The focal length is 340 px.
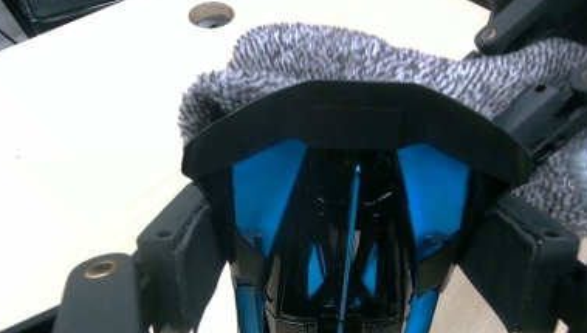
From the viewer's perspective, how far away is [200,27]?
364 millimetres

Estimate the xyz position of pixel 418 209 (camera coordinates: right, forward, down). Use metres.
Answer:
(0.028, 0.074, 0.010)

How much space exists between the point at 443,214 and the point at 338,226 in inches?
0.95

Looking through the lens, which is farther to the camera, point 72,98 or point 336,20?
point 336,20

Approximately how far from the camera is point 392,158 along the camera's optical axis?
0.072 metres

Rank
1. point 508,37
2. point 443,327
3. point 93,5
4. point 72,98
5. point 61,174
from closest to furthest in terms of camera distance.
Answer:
point 508,37 < point 443,327 < point 61,174 < point 72,98 < point 93,5

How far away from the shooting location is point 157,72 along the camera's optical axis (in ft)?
1.042

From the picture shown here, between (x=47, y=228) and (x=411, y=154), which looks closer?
(x=411, y=154)

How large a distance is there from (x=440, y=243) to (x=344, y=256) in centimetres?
2.3

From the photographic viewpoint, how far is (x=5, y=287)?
8.28 inches

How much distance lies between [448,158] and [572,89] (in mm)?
56

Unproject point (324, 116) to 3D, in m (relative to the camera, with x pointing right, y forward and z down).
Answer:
(0.006, 0.062, -0.009)

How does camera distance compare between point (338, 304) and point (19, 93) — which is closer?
point (338, 304)

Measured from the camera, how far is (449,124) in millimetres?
61

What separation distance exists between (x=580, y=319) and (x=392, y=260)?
0.036 metres

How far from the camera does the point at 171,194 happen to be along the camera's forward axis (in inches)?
9.81

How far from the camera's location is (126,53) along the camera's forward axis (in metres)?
0.330

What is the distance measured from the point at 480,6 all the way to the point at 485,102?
39.0 cm

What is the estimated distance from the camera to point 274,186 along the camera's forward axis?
0.252 feet

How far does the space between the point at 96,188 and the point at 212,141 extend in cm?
22.4

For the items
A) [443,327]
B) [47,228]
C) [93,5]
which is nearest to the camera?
[443,327]

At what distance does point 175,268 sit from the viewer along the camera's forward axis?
0.216ft

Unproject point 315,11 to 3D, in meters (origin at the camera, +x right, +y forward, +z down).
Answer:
(0.025, 0.380, -0.175)
